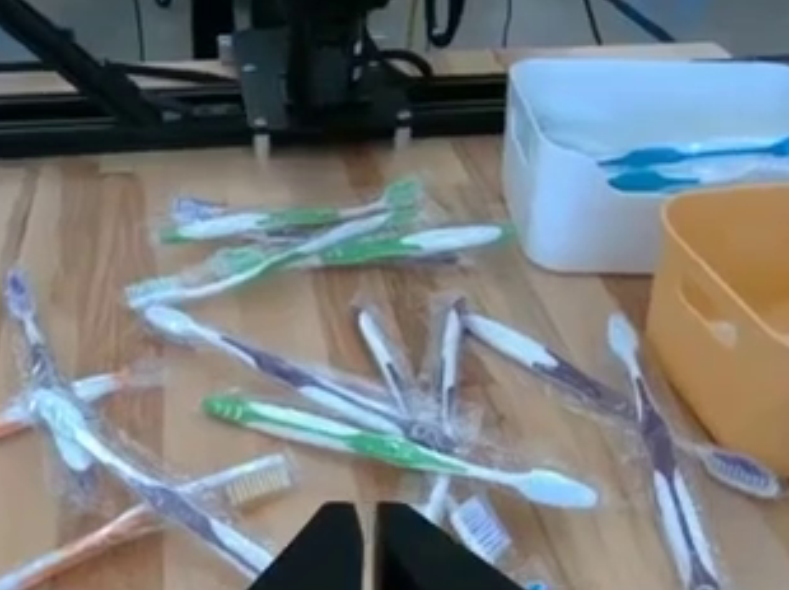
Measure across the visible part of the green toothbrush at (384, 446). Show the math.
True span ≈ 18.5 cm
Edge pixels: (205, 402), (595, 499)
Apparent span = √((595 - 205)² + (499 - 402)²) = 402 px
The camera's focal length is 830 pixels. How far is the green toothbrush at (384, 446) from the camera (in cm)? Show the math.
Depth = focal length × true span / apparent span = 830 × 18.5 / 402 = 38.2 cm
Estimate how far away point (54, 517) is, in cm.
36.0
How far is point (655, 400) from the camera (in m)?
0.404
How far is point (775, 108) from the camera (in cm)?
54.9
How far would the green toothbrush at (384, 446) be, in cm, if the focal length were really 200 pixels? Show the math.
Depth = focal length × true span / apparent span = 200 × 18.5 / 402 = 9.2 cm
